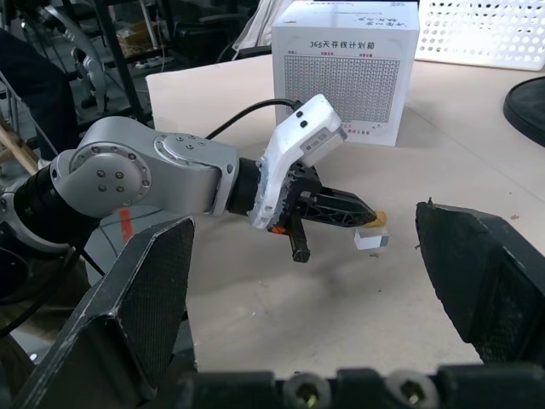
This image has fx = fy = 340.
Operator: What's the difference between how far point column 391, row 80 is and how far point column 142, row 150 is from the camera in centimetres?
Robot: 15.9 centimeters
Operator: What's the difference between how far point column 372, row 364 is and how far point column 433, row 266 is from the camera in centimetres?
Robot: 15.1 centimeters
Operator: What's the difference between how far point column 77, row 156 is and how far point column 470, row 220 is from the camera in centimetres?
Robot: 14.5 centimeters
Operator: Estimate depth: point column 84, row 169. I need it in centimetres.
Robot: 22.3 centimeters
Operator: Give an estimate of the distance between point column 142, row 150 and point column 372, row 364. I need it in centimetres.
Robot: 22.2 centimeters
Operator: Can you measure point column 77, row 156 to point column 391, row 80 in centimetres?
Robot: 33.3 centimeters
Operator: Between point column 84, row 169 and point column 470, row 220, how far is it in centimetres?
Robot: 22.6 centimeters
